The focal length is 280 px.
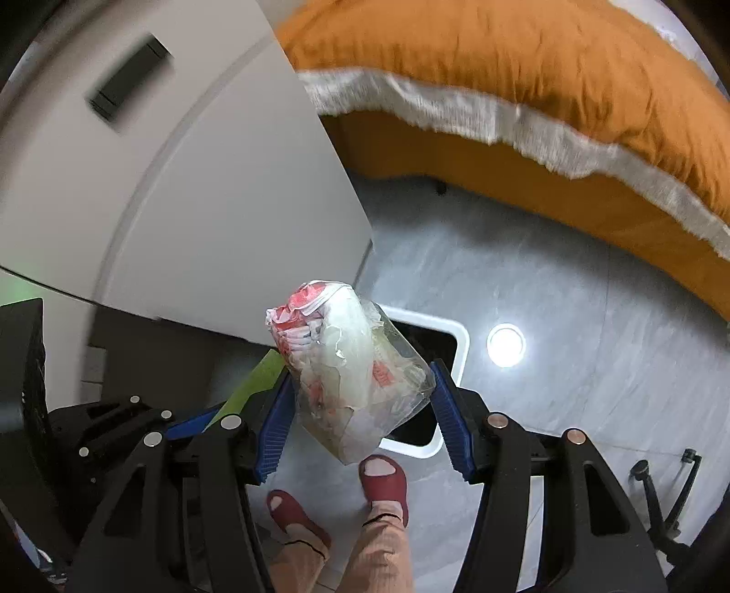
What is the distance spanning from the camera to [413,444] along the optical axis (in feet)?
1.225

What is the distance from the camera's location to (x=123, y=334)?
46.4 centimetres

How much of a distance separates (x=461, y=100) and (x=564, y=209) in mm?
370

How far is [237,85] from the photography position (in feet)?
0.643

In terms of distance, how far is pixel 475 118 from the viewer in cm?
34.6

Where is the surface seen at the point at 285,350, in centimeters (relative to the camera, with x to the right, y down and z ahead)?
(-2.8, 1.8, 9.8)

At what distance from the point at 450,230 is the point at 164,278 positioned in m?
0.705

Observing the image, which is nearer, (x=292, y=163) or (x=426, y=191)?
(x=292, y=163)

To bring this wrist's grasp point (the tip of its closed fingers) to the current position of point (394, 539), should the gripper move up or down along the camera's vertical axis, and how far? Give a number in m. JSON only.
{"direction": "down", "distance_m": 0.435}

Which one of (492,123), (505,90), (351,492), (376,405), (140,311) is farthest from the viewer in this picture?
(351,492)

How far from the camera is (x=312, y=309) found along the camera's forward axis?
9.7 cm

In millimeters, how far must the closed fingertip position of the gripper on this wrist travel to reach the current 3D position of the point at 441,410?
43

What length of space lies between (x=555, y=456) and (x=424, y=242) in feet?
2.397

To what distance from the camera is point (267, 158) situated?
0.933 ft

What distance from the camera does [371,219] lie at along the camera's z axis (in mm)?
810

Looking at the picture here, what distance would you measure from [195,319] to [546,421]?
768mm

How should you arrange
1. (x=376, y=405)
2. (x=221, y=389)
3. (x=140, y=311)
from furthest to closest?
(x=221, y=389) > (x=140, y=311) > (x=376, y=405)

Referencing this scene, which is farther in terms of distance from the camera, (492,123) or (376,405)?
(492,123)

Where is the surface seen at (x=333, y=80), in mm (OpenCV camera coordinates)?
(-50, -371, 365)

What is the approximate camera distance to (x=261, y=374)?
0.504 feet

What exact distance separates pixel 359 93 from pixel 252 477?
50.5cm

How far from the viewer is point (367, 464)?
616 mm

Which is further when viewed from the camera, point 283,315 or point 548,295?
point 548,295

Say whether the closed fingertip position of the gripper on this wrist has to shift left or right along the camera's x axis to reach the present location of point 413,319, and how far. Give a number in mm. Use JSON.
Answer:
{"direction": "right", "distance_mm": 74}

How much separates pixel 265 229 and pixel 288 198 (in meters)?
0.057

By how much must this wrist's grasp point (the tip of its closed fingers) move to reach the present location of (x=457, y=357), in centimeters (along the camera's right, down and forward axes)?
(13.6, 4.6, 25.5)

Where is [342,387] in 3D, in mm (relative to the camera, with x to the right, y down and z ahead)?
(-7, 28, 88)
